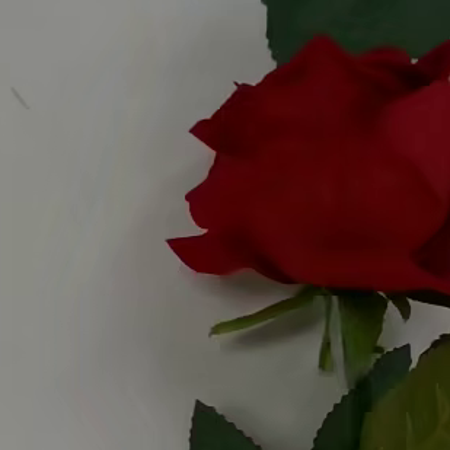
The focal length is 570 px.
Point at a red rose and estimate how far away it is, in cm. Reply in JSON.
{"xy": [342, 181], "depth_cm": 12.7}
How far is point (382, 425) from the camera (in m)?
0.161
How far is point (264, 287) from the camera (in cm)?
18.5
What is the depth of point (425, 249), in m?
0.143
